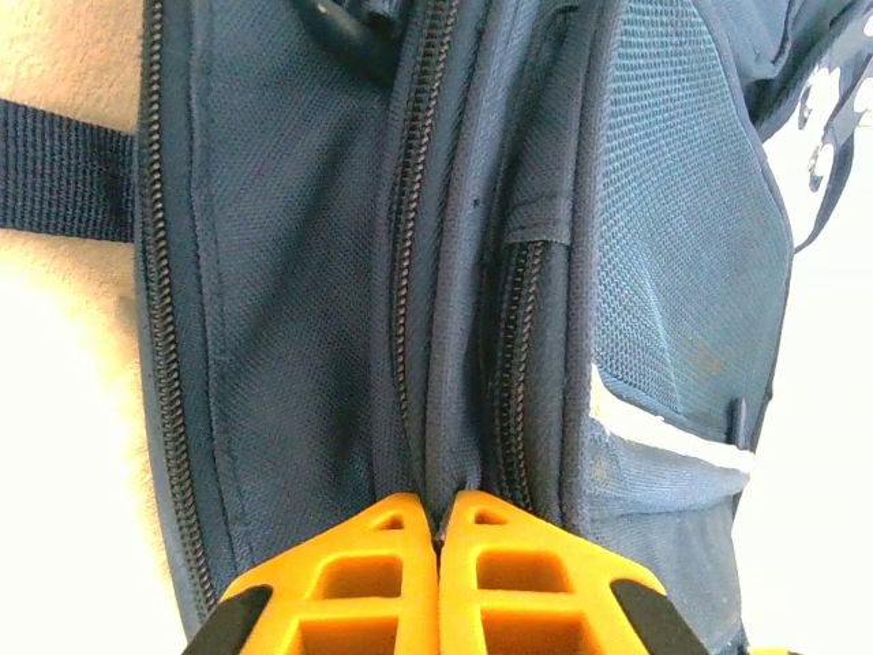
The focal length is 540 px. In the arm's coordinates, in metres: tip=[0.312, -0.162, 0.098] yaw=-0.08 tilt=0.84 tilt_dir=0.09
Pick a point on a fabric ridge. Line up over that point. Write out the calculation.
Fabric ridge: pixel (450, 343)
Where the gripper would land: (297, 435)
Offset right in the picture ≈ 0.007 m
Offset up in the picture ≈ 0.031 m
Picture right, in the arm's axes = (cos(yaw), sin(yaw)) = (cos(-0.08), sin(-0.08)) = (0.997, -0.080)
Picture up, in the arm's axes = (-sin(yaw), cos(yaw)) = (0.080, 0.997)
Move = offset right * picture right + offset up * picture up = 0.007 * (0.997, -0.080) + 0.031 * (0.080, 0.997) = (0.009, 0.030) m
Target = tip + move = (0.312, -0.162) + (0.009, 0.030) = (0.321, -0.132) m
Length of the move = sqrt(0.009^2 + 0.030^2) = 0.031 m
Lined up before the move (within 0.02 m)? 0.031 >= 0.02, so no
